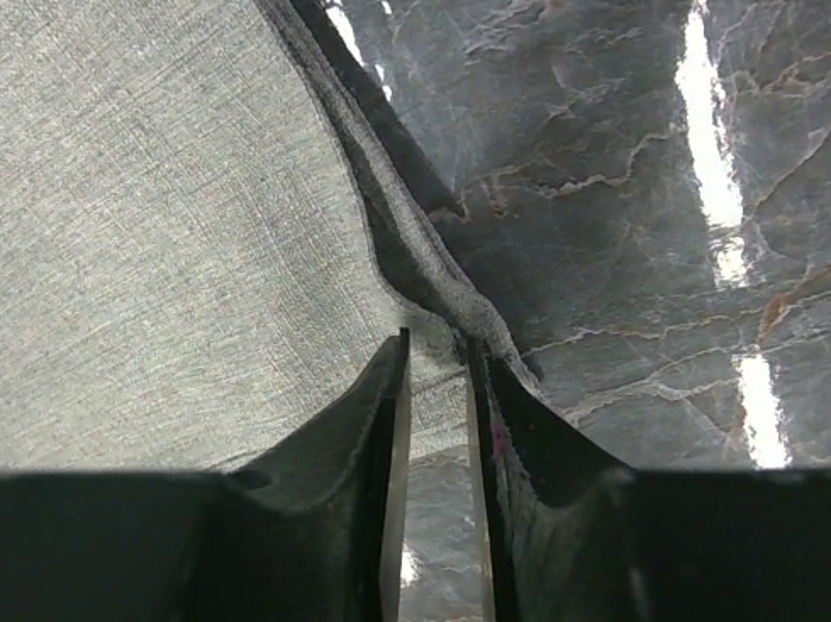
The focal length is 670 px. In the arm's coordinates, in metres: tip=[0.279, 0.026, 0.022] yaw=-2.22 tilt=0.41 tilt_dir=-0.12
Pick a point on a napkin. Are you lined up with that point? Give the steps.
Napkin: at (111, 156)
Spot straight below the gripper: (447, 325)
Offset right in the picture: about -0.081 m
Offset up in the picture: about 0.036 m
Picture right, in the arm's axes = (cos(yaw), sin(yaw)) = (cos(-2.22), sin(-2.22)) = (-0.605, -0.797)
Picture up, in the arm's axes = (-sin(yaw), cos(yaw)) = (0.797, -0.605)
Move = offset right * picture right + offset up * picture up = -0.081 * (-0.605, -0.797) + 0.036 * (0.797, -0.605) = (0.078, 0.043) m
New position = tip + move = (0.279, 0.026) + (0.078, 0.043) = (0.357, 0.069) m
Distance to move = sqrt(0.078^2 + 0.043^2) = 0.089 m
Lined up (within 0.02 m)? 0.089 >= 0.02, so no
